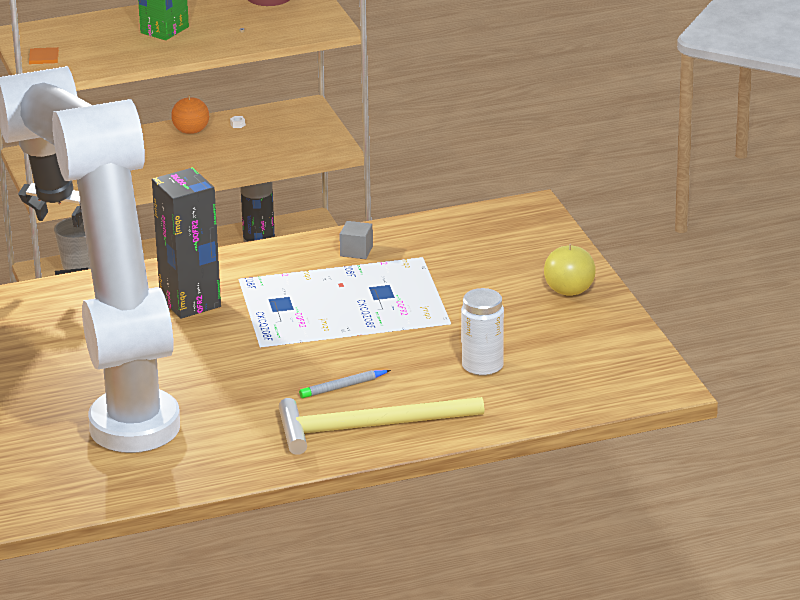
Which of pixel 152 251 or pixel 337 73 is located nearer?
pixel 152 251

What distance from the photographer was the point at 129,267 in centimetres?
408.3

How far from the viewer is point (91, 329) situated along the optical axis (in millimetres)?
4097

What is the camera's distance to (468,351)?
4.309 metres

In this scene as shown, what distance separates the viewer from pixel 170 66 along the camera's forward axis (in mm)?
5348

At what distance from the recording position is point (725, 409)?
227.22 inches

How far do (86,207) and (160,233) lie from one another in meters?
0.390

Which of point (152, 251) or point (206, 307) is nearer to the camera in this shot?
point (206, 307)

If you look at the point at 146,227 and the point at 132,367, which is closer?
the point at 132,367

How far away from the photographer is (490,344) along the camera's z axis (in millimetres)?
4294

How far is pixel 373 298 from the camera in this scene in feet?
14.845

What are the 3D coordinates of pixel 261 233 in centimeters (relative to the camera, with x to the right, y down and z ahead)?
(-27.5, -13.2, 577.9)

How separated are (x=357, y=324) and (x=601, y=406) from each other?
17.03 inches

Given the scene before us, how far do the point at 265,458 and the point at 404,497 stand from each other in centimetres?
140.2

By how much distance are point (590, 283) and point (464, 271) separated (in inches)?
8.41

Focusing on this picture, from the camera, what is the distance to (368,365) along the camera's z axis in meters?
4.357

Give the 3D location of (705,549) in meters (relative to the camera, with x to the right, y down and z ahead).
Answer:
(0.564, 0.461, 5.367)
